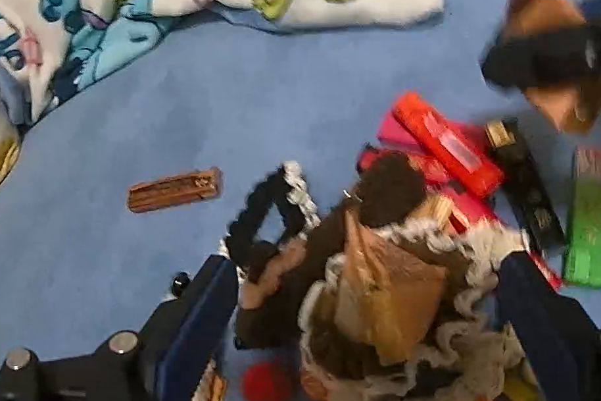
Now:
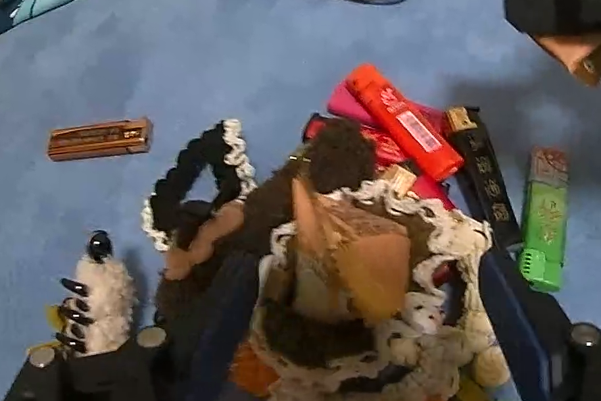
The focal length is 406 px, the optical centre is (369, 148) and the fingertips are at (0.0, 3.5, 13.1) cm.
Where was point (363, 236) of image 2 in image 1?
[395, 269]
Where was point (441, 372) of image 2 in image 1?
[486, 374]
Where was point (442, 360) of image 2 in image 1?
[486, 363]
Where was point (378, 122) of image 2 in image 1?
[424, 146]
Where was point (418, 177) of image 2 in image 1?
[462, 196]
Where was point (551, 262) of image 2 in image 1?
[596, 261]
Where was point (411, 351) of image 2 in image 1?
[456, 358]
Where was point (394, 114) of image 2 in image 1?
[437, 138]
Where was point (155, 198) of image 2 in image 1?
[229, 238]
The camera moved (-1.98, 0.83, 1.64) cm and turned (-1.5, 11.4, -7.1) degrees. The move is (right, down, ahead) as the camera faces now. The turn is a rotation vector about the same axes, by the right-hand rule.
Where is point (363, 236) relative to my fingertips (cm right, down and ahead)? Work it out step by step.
Match in image 1: (395, 269)
Lens distortion: small
Corrected for the turn = (395, 269) rotated by (1.5, -11.4, 7.1) degrees = (300, 256)
Shift in x = 300 - 363 = -63 px
Pixels from centre = 300 - 369 = -69 px
Depth = (focal length * move right - pixels from centre * move ahead) / shift = (406 * (-1.98) - (-69) * 1.64) / (-63) = (-803.88 - (-113.16)) / (-63) = -690.72 / (-63) = 11.0 cm
Right of the camera = (x - centre x) * depth / focal length = (363 - 369) * 11.0 / 406 = -0.2 cm
Down from the camera = (y - centre y) * depth / focal length = (236 - 148) * 11.0 / 406 = 2.4 cm
Offset = (right, down, depth) - fingertips = (-0.2, 2.4, 11.0) - (0.0, 3.5, 13.1) = (-0.2, -1.1, -2.1) cm
Would closing now pinch that exact spot? maybe
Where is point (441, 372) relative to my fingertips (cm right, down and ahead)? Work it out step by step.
Match in image 1: (486, 374)
Lens distortion: too large to triangulate
Depth ~ 13.4 cm
Right of the camera ~ 2.7 cm
Down from the camera ~ 8.4 cm
Offset = (right, down, depth) - fingertips = (2.7, 8.4, 13.4) - (0.0, 3.5, 13.1) = (2.7, 4.9, 0.3) cm
Would closing now pinch that exact spot? no
